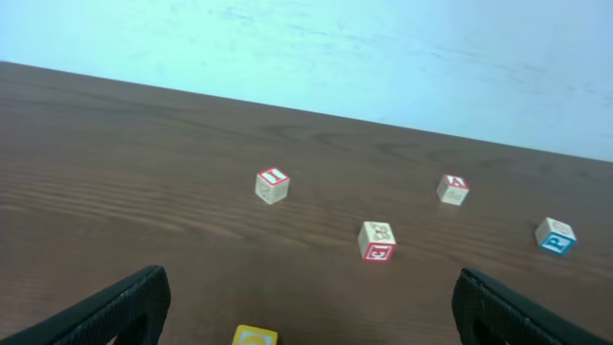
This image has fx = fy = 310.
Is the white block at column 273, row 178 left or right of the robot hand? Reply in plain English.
From the hand's current position, the white block at column 273, row 178 is to the left.
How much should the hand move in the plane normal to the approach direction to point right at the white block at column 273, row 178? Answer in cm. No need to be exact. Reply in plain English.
The in-plane displacement from the gripper axis to the white block at column 273, row 178 amounts to 4 cm left and 10 cm down.
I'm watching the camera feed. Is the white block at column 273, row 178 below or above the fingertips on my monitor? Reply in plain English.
In the photo, the white block at column 273, row 178 is above the fingertips.
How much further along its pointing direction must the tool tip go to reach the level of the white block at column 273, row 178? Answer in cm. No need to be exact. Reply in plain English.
Ignoring sideways offset, the white block at column 273, row 178 is ahead of the fingertips along the gripper's pointing direction by 27 cm.
